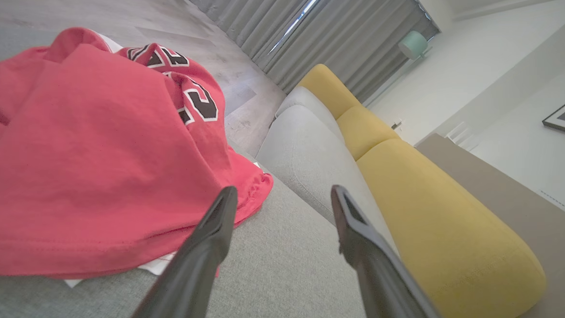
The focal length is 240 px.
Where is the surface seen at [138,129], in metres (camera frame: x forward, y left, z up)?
(0.162, 0.099, 0.020)

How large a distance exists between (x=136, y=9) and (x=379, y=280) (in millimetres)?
2066

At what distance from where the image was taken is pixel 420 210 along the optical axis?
3.133 feet

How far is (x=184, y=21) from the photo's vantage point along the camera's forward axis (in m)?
2.240

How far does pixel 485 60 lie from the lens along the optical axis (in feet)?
6.297

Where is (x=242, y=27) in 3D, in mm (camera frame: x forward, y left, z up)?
(3348, 549, 1807)

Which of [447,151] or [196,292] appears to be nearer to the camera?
[196,292]

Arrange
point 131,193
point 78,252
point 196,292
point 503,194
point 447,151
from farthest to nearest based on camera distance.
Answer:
point 447,151 → point 503,194 → point 131,193 → point 78,252 → point 196,292

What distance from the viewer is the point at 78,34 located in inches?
8.81

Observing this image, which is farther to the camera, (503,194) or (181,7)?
(181,7)

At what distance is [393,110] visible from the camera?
101.61 inches

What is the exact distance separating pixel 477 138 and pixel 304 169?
5.755ft

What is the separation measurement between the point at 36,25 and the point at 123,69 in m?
1.050

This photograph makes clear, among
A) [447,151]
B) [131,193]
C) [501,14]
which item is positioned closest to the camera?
[131,193]

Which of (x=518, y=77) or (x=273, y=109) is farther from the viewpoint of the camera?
(x=273, y=109)

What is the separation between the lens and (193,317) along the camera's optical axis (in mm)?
58

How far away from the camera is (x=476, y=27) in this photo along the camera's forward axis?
8.061 feet

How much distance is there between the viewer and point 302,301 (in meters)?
0.241

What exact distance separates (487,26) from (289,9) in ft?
7.352

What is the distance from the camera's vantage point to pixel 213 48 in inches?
91.07

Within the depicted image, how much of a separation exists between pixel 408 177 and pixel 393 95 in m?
2.060

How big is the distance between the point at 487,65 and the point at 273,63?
2.479 m

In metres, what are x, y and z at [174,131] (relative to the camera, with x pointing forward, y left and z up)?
(0.173, 0.078, 0.020)
